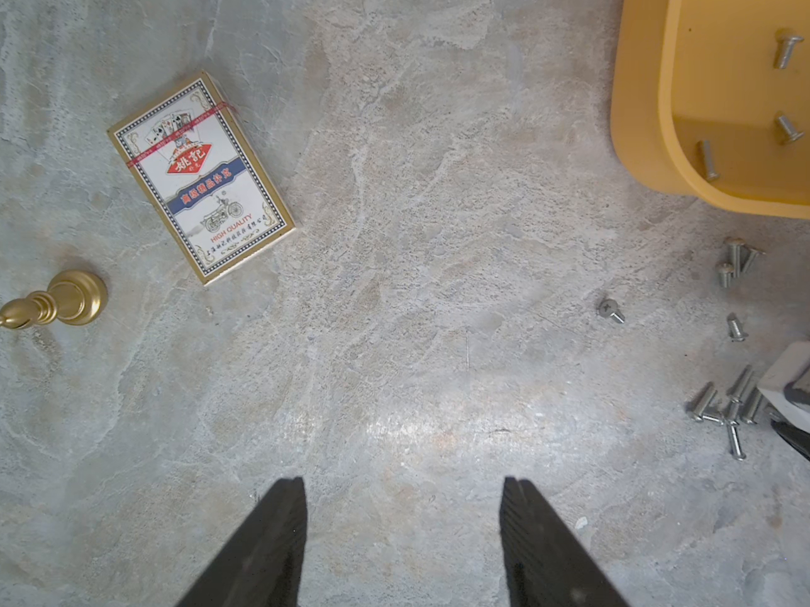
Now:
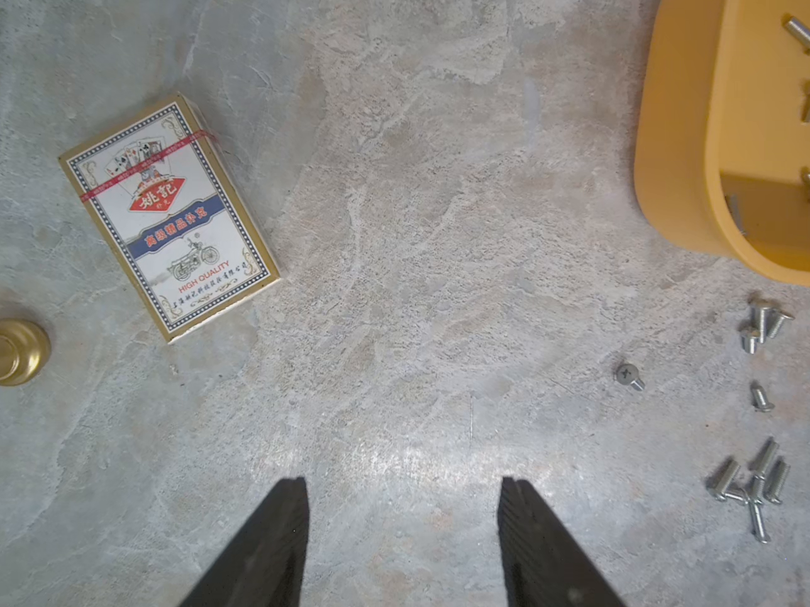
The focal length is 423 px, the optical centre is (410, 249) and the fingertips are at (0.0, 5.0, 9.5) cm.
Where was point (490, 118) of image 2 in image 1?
[476, 80]
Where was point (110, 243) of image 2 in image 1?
[153, 202]
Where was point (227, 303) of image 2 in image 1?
[251, 250]
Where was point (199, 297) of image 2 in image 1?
[228, 246]
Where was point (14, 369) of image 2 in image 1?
[81, 311]
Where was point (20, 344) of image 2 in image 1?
[85, 290]
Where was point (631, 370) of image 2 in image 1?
[612, 305]
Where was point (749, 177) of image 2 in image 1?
[721, 123]
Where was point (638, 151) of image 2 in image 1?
[613, 103]
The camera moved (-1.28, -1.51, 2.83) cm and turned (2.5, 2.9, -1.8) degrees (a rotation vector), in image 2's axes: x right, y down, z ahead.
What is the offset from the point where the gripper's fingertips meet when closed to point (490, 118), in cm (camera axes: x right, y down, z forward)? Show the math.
Match in image 1: (476, 80)
Lens distortion: small
With the camera's turn undone = (476, 80) rotated by (-2.5, -2.9, 1.8) degrees = (458, 104)
Shift in x = 458 - 490 = -32 px
Pixels from centre = 458 - 410 = 48 px
Depth = (focal length · move right - pixels from centre · move ahead) / shift = (423 · (-1.28) - 48 · 2.83) / (-32) = (-541.44 - 135.84) / (-32) = -677.28 / (-32) = 21.2 cm
Right of the camera ≈ 4.0 cm
Down from the camera ≈ -6.2 cm
From the fingertips = (right, down, depth) - fingertips = (4.0, -6.2, 21.2) - (0.0, 5.0, 9.5) = (4.0, -11.2, 11.7) cm
Between the fingers? no
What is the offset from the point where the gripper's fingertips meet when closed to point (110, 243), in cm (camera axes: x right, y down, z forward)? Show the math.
Match in image 1: (153, 202)
Lens distortion: small, but non-square pixels can throw off triangulation
Depth by eye ≈ 18.1 cm
Right of the camera = (x - centre x) · depth / focal length = (110 - 410) · 18.1 / 423 = -12.8 cm
Down from the camera = (y - centre y) · depth / focal length = (243 - 249) · 18.1 / 423 = -0.3 cm
From the fingertips = (right, down, depth) - fingertips = (-12.8, -0.3, 18.1) - (0.0, 5.0, 9.5) = (-12.8, -5.3, 8.6) cm
Between the fingers? no
